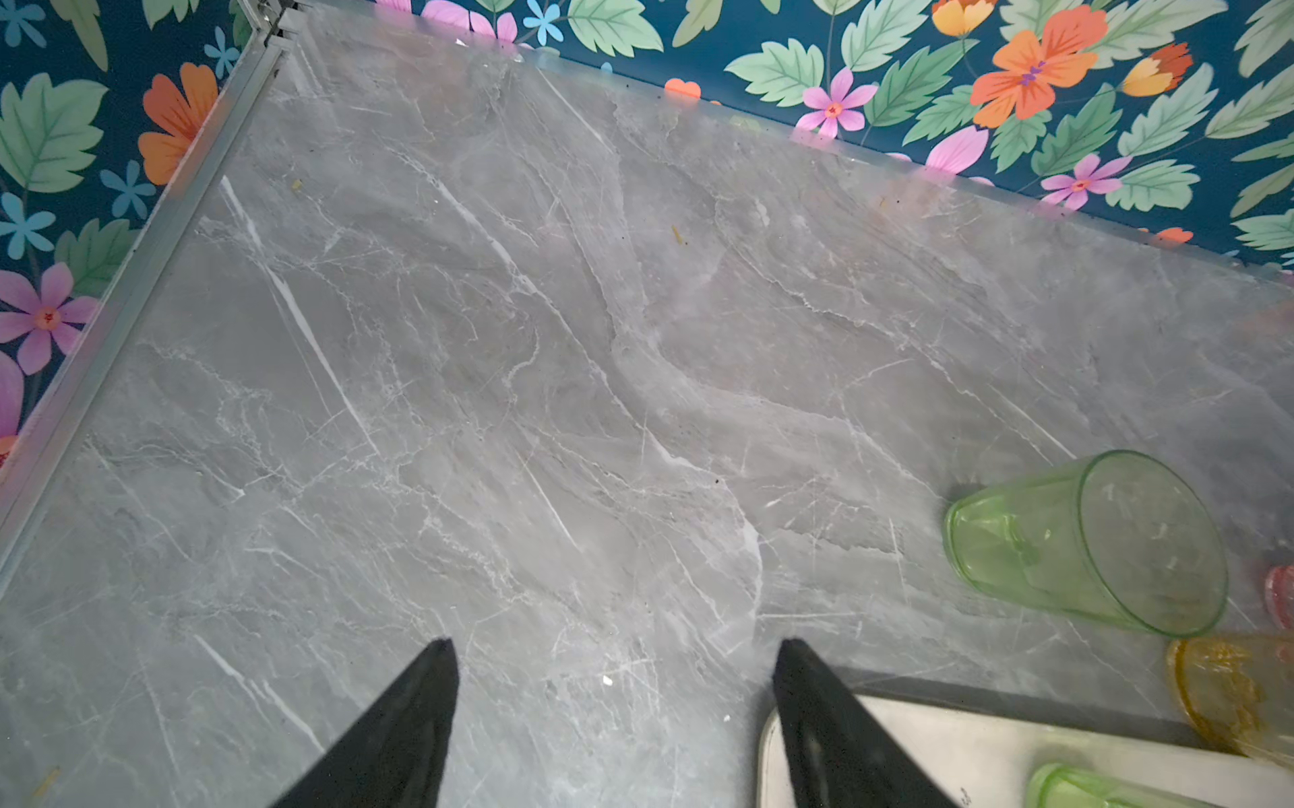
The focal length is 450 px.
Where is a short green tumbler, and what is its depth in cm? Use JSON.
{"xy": [1022, 534], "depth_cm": 24.5}
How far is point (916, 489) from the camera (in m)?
0.312
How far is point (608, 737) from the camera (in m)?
0.242
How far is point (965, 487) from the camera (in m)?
0.319
